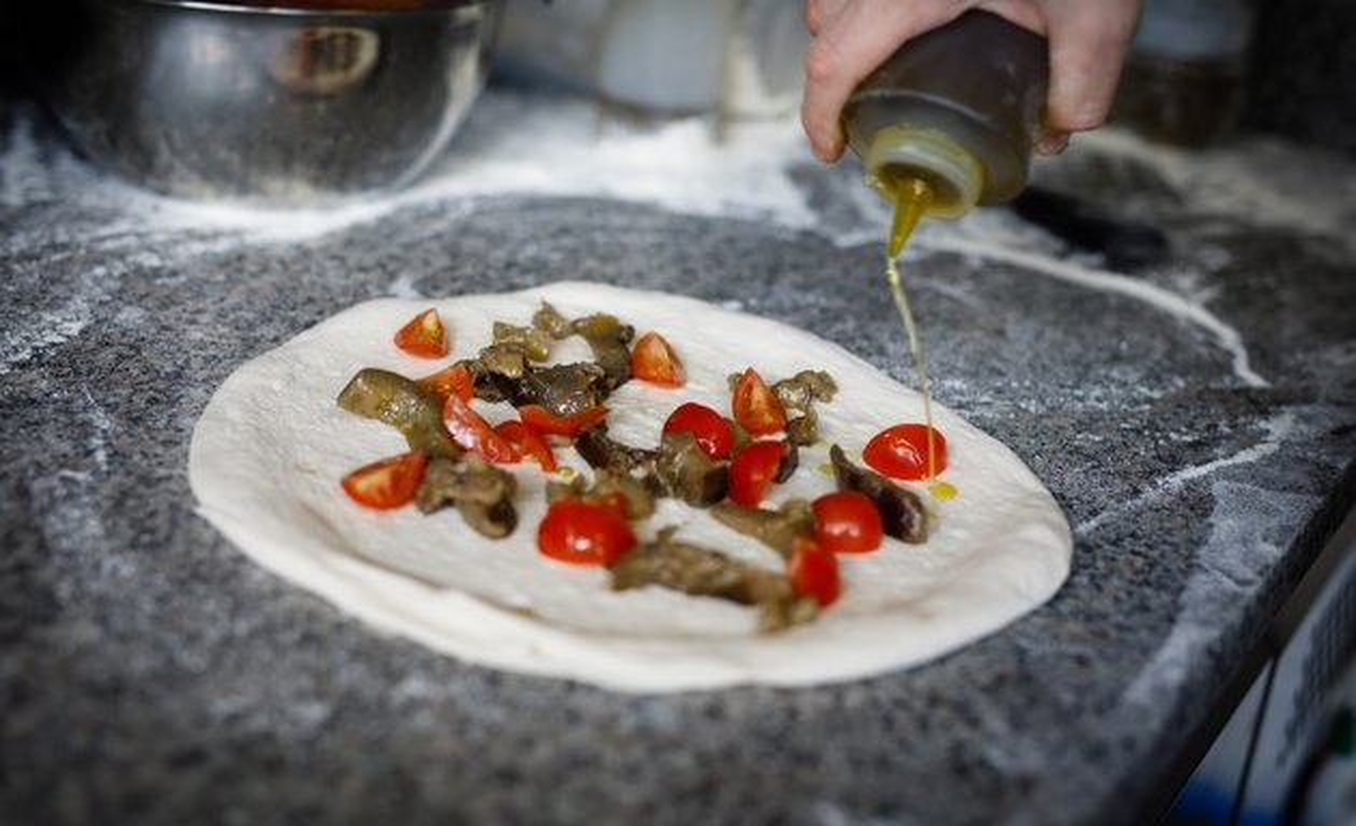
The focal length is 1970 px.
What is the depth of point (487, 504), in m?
0.68
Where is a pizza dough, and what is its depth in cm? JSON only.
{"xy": [571, 605], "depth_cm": 64.7}
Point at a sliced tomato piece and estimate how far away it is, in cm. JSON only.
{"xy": [584, 534], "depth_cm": 66.5}
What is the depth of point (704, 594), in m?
0.66
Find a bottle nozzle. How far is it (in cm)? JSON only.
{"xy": [924, 166], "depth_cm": 67.9}
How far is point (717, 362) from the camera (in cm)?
83.2
